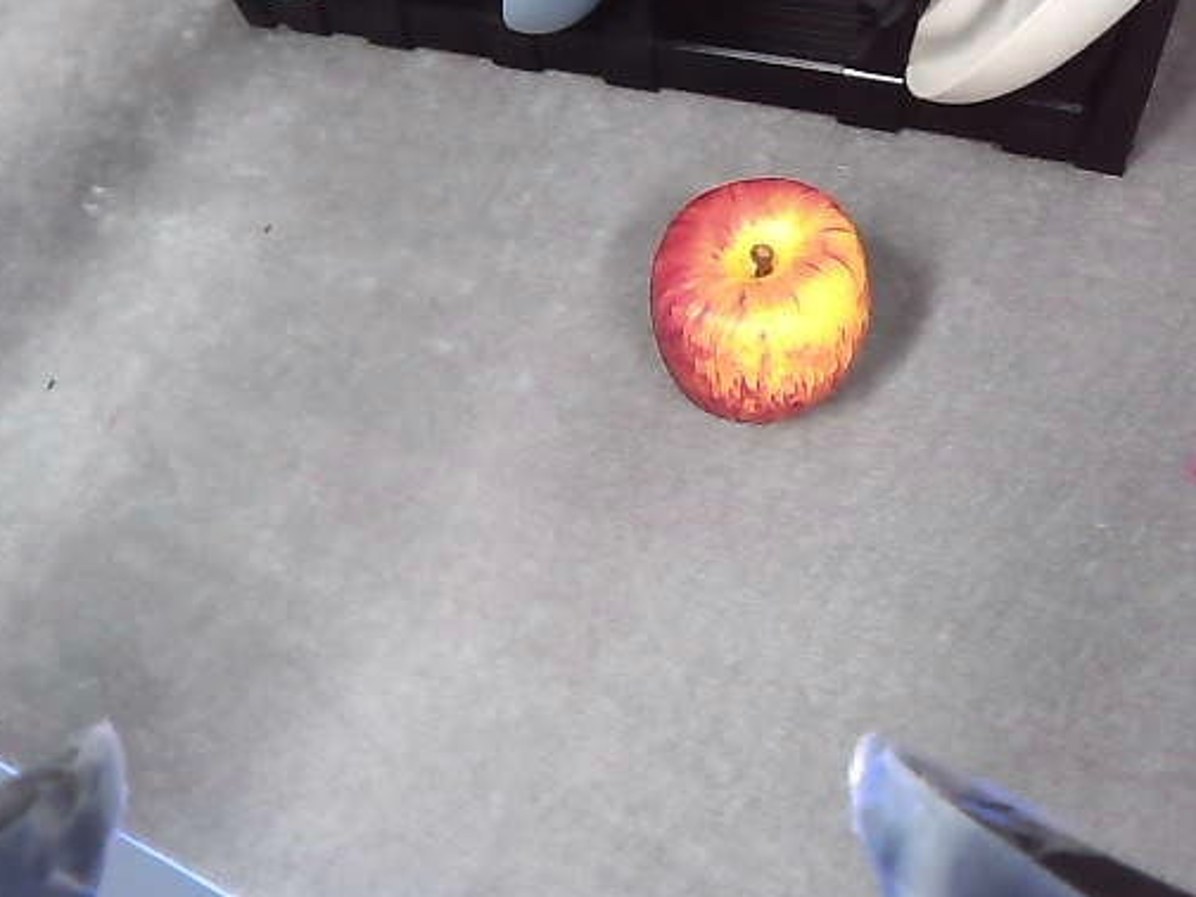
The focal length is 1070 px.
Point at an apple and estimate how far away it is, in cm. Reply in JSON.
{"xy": [758, 271], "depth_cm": 33.9}
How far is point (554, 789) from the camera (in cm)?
36.0
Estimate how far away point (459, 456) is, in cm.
41.4
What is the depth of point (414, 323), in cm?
44.3
